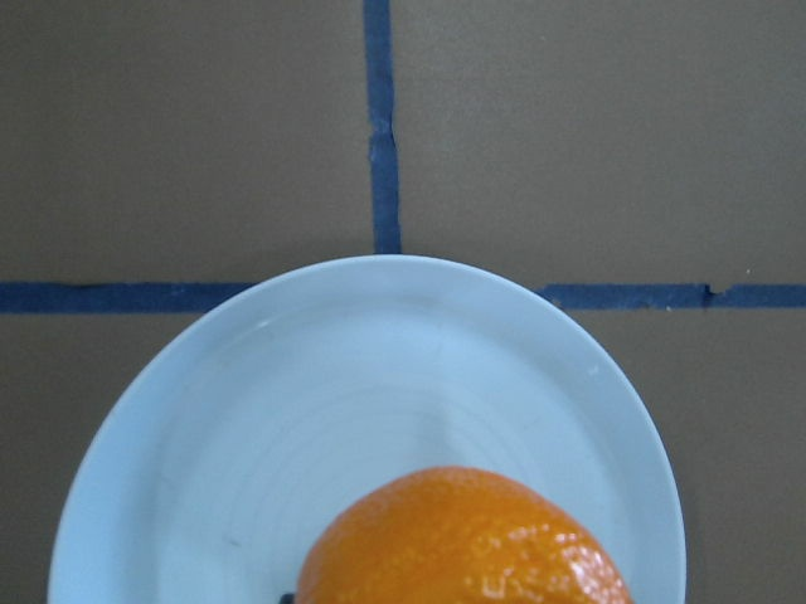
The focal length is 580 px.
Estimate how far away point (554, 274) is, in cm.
21.4
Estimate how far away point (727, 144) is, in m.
0.236
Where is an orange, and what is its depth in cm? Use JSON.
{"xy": [446, 535], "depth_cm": 14.6}
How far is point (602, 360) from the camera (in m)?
0.194
